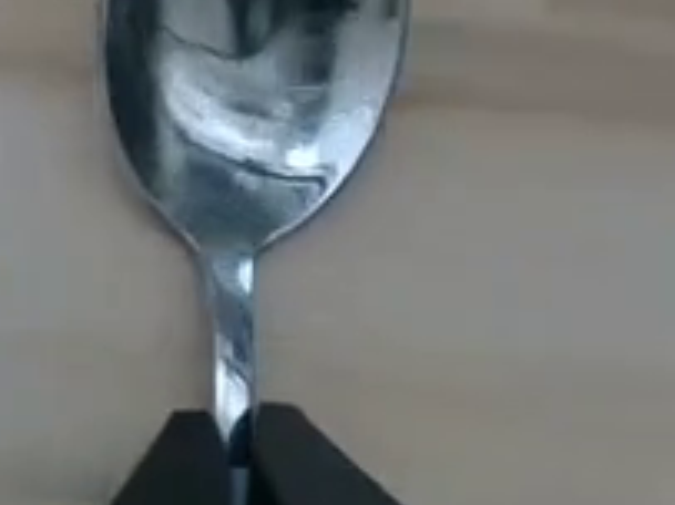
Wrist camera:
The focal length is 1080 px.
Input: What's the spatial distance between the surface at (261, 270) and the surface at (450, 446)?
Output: about 1.0 in
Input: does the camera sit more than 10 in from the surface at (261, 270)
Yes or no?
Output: no
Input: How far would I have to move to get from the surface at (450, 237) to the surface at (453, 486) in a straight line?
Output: about 1.1 in
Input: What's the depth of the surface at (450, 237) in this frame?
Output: about 4.8 in
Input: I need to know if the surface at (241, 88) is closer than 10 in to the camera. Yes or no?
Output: yes
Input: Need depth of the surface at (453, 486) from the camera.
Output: about 4.5 in
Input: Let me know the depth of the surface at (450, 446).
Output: about 4.5 in
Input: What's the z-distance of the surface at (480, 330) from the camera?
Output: about 4.7 in
